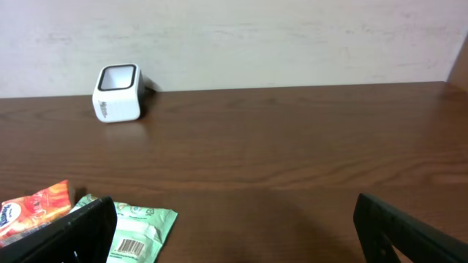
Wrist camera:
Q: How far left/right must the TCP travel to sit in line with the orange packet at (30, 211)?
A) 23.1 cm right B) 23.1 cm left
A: B
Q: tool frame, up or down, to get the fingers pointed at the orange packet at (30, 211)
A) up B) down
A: B
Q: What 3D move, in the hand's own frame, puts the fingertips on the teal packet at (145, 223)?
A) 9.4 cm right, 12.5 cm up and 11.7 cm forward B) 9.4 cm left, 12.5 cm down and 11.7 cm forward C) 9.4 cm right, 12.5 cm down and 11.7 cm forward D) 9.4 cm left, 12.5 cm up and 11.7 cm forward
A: B
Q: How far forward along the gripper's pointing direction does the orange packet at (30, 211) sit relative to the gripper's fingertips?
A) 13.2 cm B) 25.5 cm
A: A
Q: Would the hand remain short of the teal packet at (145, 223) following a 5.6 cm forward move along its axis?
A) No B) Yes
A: B
